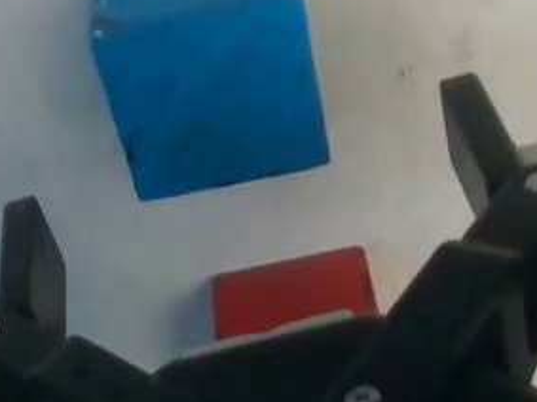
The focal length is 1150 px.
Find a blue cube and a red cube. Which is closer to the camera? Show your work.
Blue cube: pixel (211, 46), depth: about 26.1 cm
Red cube: pixel (293, 294), depth: about 35.7 cm
Compare the depths: 26.1 < 35.7
Closer: blue cube
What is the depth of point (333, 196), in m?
0.352
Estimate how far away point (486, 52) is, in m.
0.318
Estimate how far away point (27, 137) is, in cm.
34.0
